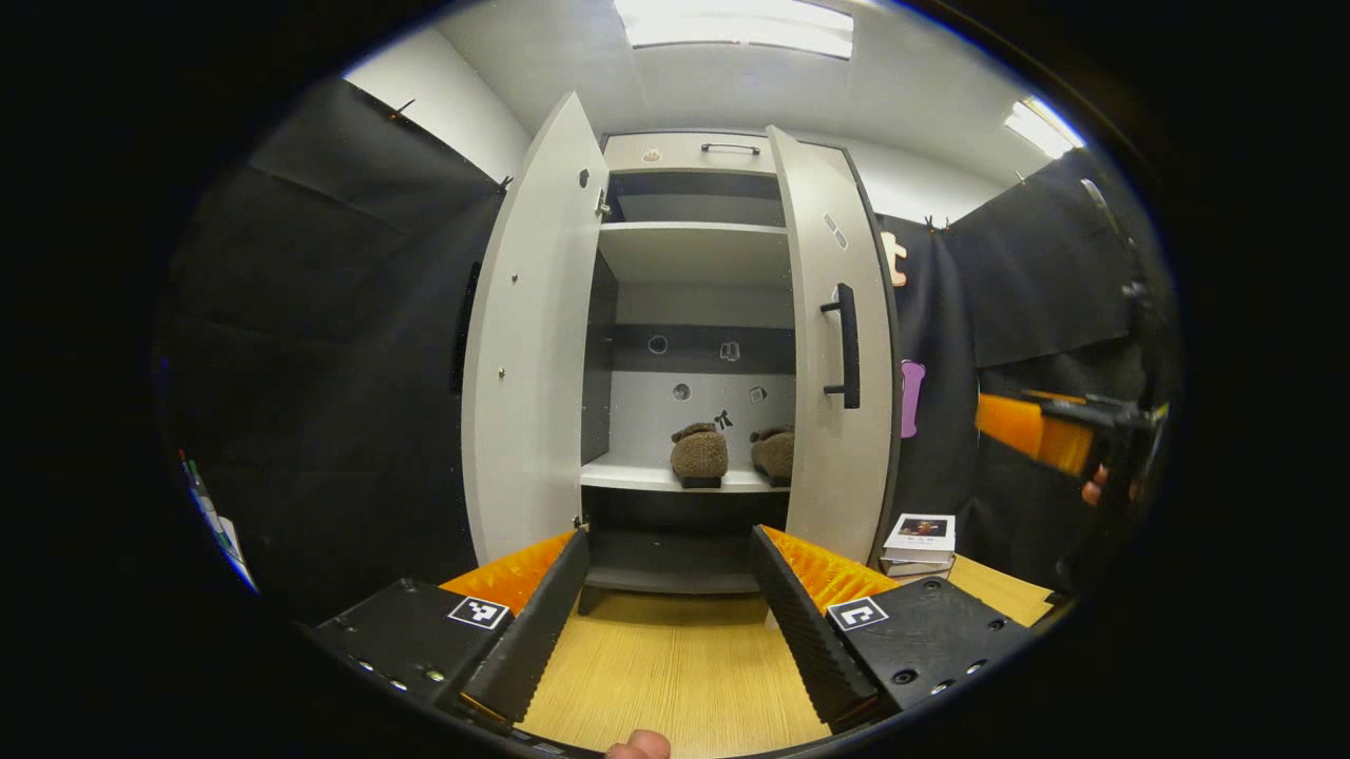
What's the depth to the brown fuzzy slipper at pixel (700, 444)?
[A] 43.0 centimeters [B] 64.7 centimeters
A
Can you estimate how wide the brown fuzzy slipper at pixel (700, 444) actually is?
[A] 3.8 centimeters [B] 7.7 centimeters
B
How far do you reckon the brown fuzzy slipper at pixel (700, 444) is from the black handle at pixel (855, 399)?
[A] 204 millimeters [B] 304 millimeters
A
